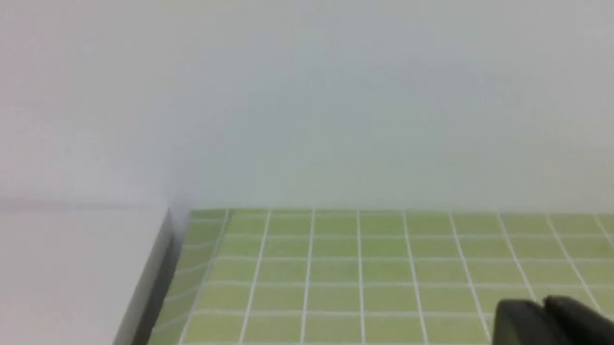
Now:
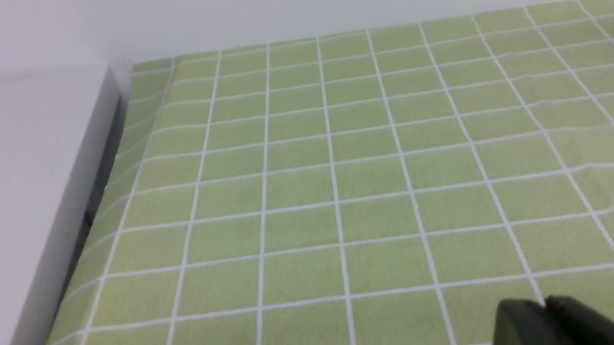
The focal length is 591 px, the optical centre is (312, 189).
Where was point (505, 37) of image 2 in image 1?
[527, 239]
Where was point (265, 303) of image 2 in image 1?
out of view
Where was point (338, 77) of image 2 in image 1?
[373, 254]
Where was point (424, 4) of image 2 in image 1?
[456, 196]
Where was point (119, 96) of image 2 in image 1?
[172, 235]
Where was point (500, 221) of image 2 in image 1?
out of view
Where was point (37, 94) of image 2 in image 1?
[102, 226]
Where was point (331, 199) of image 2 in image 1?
out of view
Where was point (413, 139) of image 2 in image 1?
[437, 332]
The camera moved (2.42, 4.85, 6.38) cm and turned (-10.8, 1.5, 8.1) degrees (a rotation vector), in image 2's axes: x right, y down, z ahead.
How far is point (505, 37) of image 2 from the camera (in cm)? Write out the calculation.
Same point in image 1: (527, 239)
Lens distortion: small
With the camera's turn undone = (527, 239) rotated by (10.8, -1.5, -8.1) degrees = (508, 98)
Disparity in y = 98 - 37 = 61 px
Pixels from centre = 98 - 189 = -91 px
Depth = (focal length · move down - pixels from centre · move ahead) / disparity = (591 · 4.85 - (-91) · 6.38) / 61 = (2866.35 - (-580.58)) / 61 = 3446.93 / 61 = 56.5 cm
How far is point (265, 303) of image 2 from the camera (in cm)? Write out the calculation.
Same point in image 1: out of view, so can't triangulate
Estimated depth ≈ 34.7 cm
